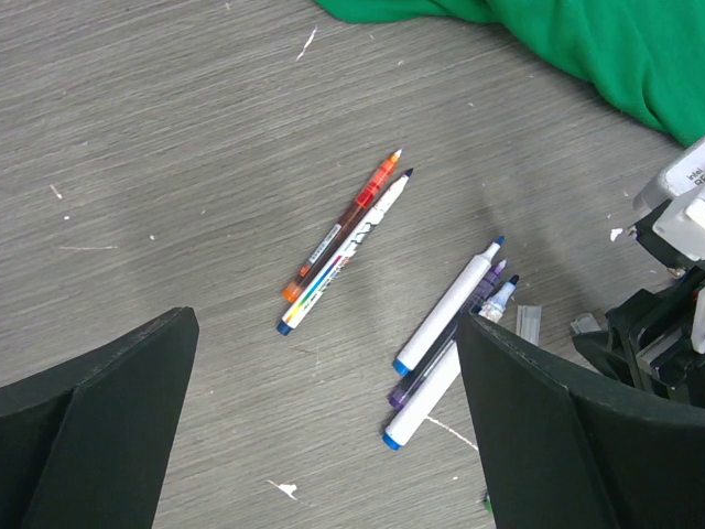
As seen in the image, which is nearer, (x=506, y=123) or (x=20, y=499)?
(x=20, y=499)

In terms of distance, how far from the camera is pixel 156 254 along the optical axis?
0.986 ft

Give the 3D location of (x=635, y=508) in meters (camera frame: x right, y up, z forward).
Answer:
(0.039, -0.033, 0.066)

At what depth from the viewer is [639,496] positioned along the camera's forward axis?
0.065m

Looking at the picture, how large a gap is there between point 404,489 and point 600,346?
15.6cm

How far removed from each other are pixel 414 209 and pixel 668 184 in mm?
160

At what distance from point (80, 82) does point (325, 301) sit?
20.9 cm

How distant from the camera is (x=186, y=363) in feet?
0.459

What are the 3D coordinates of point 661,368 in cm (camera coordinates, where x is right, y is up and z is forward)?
(12.6, -4.2, 19.8)

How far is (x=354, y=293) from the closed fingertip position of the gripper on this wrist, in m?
0.164

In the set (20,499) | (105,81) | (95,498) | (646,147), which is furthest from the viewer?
(646,147)

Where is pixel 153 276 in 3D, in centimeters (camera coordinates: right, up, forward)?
(-12.8, -0.7, 30.1)

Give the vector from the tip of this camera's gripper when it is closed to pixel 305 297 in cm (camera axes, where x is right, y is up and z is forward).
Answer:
(-2.1, -0.2, 15.1)

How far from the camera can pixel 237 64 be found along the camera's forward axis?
0.986ft

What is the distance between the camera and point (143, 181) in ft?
0.978

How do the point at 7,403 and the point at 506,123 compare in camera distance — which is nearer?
the point at 7,403

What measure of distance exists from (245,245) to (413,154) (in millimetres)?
124

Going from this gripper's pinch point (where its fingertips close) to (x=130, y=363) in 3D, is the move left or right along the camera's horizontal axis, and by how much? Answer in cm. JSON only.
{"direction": "left", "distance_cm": 3.9}

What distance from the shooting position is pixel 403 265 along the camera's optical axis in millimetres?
315

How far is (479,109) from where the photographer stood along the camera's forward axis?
1.036 ft

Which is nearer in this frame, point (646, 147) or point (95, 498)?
point (95, 498)

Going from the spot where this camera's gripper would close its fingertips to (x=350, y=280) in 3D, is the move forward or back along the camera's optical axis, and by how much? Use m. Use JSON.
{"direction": "forward", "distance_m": 0.163}

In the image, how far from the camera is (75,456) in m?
0.078

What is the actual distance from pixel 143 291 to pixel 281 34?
0.613ft

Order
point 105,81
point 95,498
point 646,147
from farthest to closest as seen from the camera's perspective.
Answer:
point 646,147 > point 105,81 > point 95,498

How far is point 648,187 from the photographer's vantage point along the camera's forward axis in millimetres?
180

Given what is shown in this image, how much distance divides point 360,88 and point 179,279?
17.0cm
